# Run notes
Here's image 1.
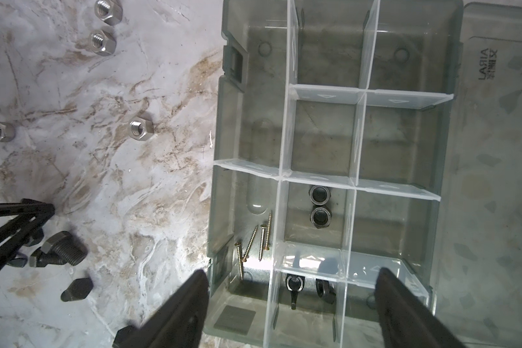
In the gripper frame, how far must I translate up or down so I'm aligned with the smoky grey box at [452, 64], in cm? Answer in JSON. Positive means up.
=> {"up_cm": 7.0}
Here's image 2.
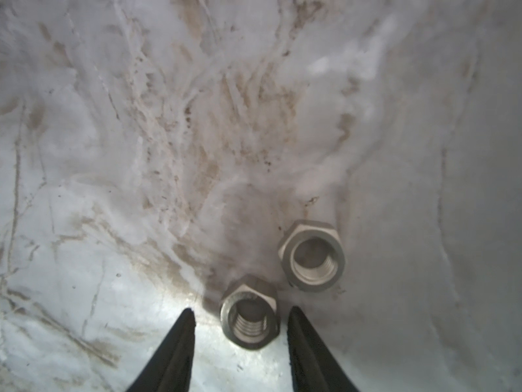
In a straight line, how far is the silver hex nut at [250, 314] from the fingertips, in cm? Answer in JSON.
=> {"result_cm": 0.7}
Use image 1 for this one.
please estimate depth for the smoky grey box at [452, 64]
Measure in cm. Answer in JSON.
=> {"result_cm": 18.1}
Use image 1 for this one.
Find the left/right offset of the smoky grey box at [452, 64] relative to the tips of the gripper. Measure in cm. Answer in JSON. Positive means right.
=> {"right_cm": 13.4}
